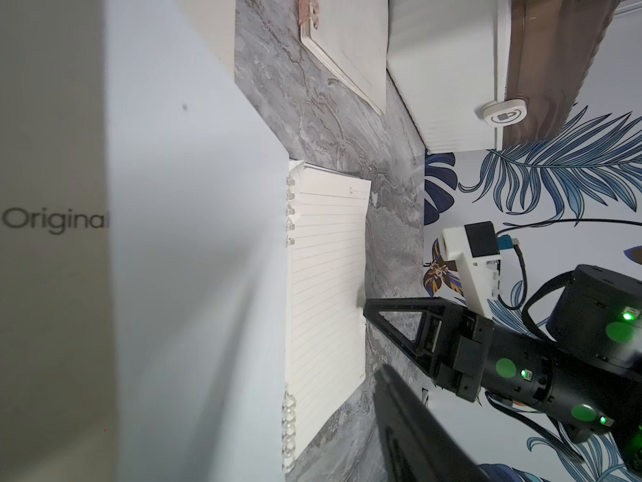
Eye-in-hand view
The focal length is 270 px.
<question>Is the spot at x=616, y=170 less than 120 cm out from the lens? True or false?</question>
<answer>true</answer>
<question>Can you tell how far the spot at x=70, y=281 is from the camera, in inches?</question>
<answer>3.5</answer>
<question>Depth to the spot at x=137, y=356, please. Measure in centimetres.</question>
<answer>11.1</answer>
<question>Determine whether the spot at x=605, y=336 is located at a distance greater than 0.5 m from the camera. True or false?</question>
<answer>false</answer>
